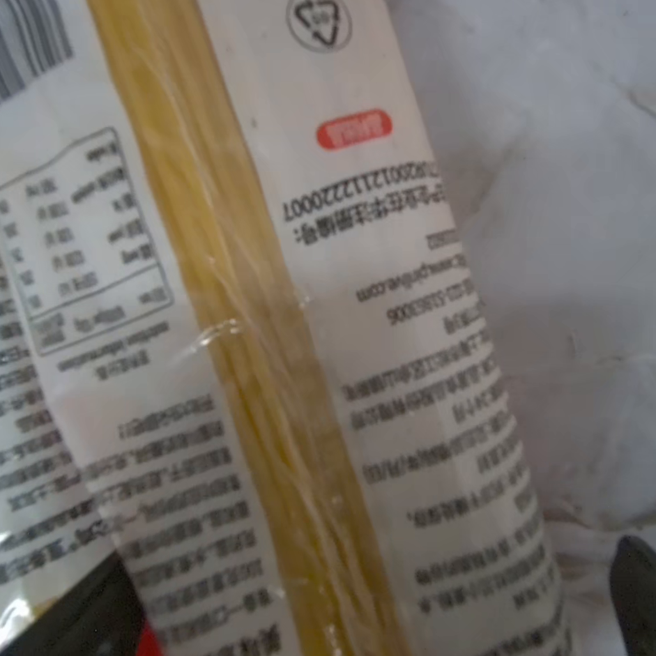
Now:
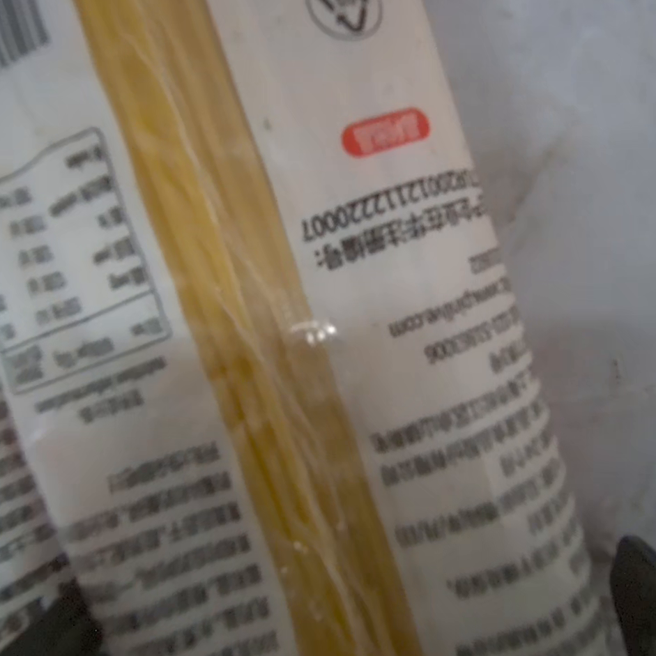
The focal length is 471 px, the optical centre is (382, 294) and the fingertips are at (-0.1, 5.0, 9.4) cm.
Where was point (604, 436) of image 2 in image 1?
[561, 404]
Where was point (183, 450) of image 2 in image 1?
[183, 402]
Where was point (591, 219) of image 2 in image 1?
[547, 210]
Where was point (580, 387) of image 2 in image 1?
[538, 360]
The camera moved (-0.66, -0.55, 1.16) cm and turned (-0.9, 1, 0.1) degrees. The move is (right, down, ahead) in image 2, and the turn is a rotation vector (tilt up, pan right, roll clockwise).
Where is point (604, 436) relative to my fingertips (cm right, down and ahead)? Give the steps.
In image 1: (561, 404)
Lens distortion: small
Without the rotation = (561, 404) rotated by (0.9, -1, -0.1) degrees = (551, 395)
Disparity in x = 551 − 604 = -53 px
Pixels from centre = 551 − 382 = 169 px
Depth = (focal length × move right − pixels from centre × move ahead) / disparity = (471 × (-0.66) − 169 × 1.16) / (-53) = (-310.86 − 196.04) / (-53) = -506.9 / (-53) = 9.6 cm
Right of the camera ≈ 4.5 cm
Down from the camera ≈ 2.7 cm
From the fingertips = (right, down, depth) − fingertips = (4.5, 2.7, 9.6) − (-0.1, 5.0, 9.4) = (4.6, -2.3, 0.2) cm
If I closed now, would that point be between the fingertips? no
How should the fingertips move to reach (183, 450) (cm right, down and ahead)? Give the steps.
In image 1: (183, 402)
Lens distortion: small
Without the rotation = (183, 402) rotated by (0.9, -1, -0.1) degrees = (174, 395)
Disparity in y = 395 − 450 = -55 px
Pixels from centre = 395 − 294 = 101 px
Depth = (focal length × move down − pixels from centre × move ahead) / disparity = (471 × (-0.55) − 101 × 1.16) / (-55) = (-259.05 − 117.16) / (-55) = -376.21 / (-55) = 6.8 cm
Right of the camera ≈ -2.9 cm
Down from the camera ≈ 2.1 cm
From the fingertips = (right, down, depth) − fingertips = (-2.9, 2.1, 6.8) − (-0.1, 5.0, 9.4) = (-2.8, -2.9, -2.6) cm
If I closed now, would that point be between the fingertips? no
